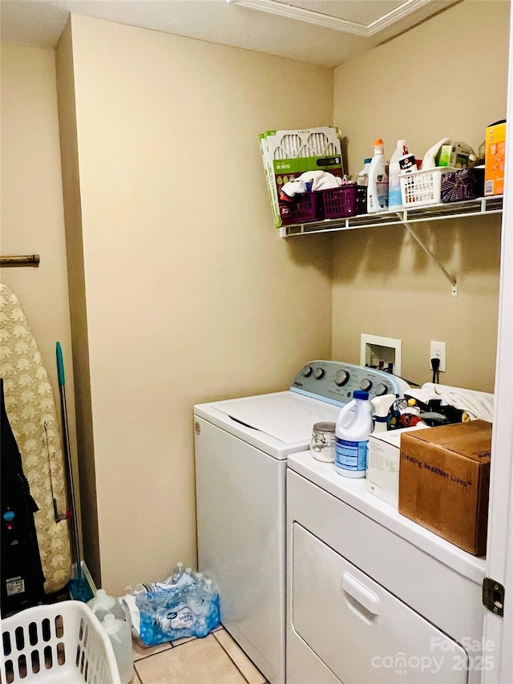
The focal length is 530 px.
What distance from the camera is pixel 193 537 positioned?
2.30 m

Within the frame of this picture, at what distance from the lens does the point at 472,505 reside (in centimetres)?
105

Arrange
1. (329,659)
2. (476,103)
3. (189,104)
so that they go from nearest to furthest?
(329,659) → (476,103) → (189,104)

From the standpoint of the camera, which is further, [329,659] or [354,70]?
[354,70]

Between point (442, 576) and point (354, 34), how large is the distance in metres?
1.91

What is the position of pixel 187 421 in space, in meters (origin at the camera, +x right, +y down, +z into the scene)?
(-0.28, 0.33, 2.21)

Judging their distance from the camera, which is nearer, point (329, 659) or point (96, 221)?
point (329, 659)

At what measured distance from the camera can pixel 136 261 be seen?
205cm

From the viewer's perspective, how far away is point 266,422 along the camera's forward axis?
189 cm

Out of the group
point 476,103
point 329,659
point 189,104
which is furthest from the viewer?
point 189,104

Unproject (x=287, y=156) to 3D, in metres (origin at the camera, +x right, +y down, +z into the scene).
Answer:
(0.13, -0.76, 2.19)

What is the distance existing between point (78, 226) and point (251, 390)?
974 millimetres

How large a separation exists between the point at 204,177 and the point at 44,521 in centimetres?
151

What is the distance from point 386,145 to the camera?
215cm

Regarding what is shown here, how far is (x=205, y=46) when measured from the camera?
2.09 meters

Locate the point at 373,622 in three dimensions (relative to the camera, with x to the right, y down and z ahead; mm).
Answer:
(282, 679, 1292)

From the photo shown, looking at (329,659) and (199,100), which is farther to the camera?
(199,100)

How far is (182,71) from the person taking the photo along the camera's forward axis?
2059 mm

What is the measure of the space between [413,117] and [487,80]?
332mm

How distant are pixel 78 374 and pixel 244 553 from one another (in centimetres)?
98

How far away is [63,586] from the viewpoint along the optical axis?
217cm

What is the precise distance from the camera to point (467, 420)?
1391 mm

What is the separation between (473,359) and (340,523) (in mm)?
792
